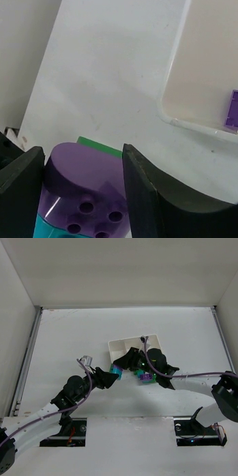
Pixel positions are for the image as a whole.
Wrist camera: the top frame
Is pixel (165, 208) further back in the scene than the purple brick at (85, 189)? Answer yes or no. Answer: no
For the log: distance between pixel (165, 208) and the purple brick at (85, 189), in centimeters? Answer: 7.1 cm
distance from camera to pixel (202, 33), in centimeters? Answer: 20.8 cm
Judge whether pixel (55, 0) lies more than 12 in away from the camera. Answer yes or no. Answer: yes
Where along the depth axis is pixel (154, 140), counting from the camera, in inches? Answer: 12.6 in
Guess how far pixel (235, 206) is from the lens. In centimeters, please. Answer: 4.0 cm
